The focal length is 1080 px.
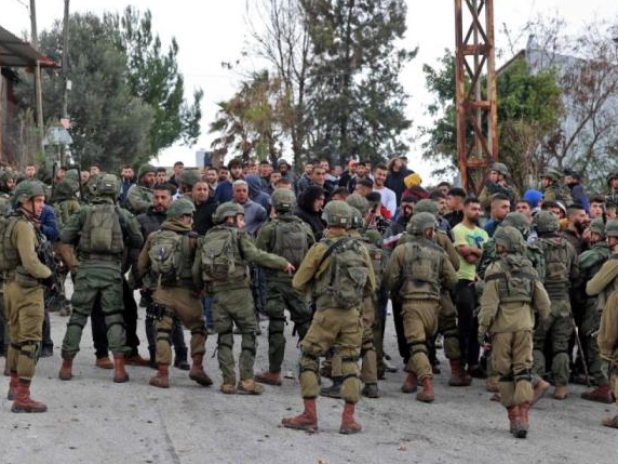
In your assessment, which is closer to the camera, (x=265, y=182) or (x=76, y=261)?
(x=76, y=261)

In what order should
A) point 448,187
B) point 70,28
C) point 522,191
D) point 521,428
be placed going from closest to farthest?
point 521,428
point 448,187
point 522,191
point 70,28

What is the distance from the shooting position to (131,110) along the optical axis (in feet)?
157

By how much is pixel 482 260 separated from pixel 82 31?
3847cm

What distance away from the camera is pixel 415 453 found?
28.4 ft

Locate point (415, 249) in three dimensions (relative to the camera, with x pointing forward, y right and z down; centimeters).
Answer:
(1084, 106, 17)

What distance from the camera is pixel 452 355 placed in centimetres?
1160

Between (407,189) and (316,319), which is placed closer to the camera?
(316,319)

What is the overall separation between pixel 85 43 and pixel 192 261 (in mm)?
38554

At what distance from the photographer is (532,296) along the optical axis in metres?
9.88

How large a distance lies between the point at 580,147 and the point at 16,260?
25244mm

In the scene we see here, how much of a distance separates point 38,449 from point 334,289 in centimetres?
285

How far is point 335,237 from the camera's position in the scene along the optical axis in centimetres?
964

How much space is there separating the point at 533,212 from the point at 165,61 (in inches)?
2115

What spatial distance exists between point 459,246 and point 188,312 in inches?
119

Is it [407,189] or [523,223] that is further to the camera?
[407,189]

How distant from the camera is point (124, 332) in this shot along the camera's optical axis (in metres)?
10.8

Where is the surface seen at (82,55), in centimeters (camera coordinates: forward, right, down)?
(4669, -985, -767)

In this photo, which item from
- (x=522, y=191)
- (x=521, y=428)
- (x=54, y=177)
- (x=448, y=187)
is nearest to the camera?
(x=521, y=428)

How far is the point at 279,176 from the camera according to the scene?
52.5ft

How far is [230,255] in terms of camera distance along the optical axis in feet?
33.8

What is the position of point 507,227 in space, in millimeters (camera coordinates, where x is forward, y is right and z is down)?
(10077, 1833, -39)

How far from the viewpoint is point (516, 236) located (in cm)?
991
